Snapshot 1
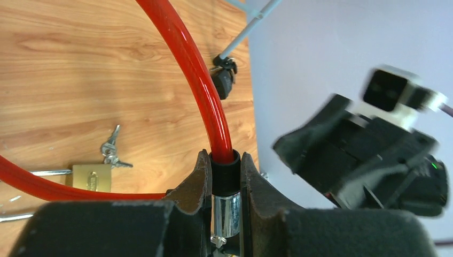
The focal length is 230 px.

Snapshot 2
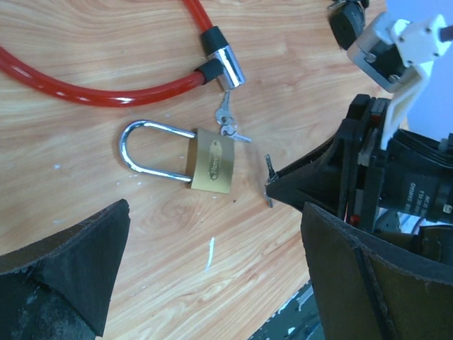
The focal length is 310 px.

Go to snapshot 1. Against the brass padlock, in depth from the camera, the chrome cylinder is closer.
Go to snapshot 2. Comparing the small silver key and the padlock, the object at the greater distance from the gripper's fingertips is the small silver key.
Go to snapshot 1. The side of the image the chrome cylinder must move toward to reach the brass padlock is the left.
